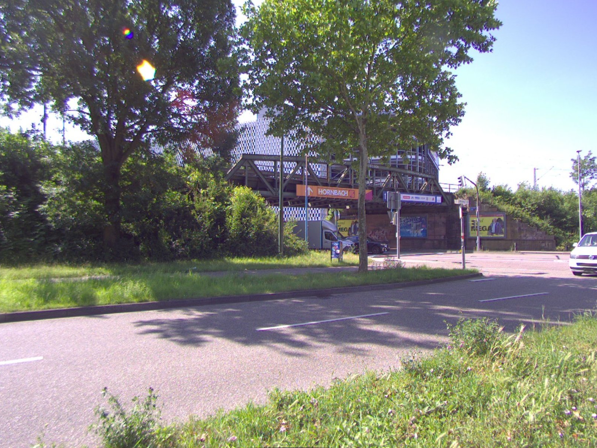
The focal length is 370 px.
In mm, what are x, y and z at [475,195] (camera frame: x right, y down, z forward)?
(17156, -2617, 36066)

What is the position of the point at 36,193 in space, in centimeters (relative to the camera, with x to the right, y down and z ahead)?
(-1405, -158, 1944)

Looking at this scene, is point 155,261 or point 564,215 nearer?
point 155,261

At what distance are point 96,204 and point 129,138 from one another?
12.7 ft

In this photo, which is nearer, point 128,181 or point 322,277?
point 322,277

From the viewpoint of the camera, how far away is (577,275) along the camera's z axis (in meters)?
14.3

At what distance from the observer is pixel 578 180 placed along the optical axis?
49483 millimetres

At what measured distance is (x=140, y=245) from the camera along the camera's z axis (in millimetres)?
19091

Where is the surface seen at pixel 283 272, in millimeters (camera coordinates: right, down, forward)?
(-575, 1762, 13946)

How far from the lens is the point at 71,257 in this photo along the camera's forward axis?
17.5m

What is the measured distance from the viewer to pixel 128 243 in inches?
749

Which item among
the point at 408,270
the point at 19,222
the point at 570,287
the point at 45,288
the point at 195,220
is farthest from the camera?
the point at 195,220

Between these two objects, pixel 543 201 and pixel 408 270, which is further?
pixel 543 201

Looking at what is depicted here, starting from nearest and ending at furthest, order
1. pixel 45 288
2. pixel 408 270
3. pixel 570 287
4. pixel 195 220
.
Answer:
pixel 45 288 < pixel 570 287 < pixel 408 270 < pixel 195 220

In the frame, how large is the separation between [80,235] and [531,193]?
150 feet

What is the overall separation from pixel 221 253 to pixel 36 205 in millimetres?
9904

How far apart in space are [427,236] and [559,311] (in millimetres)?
39436

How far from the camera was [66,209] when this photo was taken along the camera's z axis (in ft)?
56.0

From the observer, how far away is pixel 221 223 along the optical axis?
2240 centimetres

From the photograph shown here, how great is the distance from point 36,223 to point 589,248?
2511 cm

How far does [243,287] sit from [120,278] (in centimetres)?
376

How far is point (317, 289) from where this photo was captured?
34.3ft

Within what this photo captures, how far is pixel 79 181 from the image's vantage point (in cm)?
1634
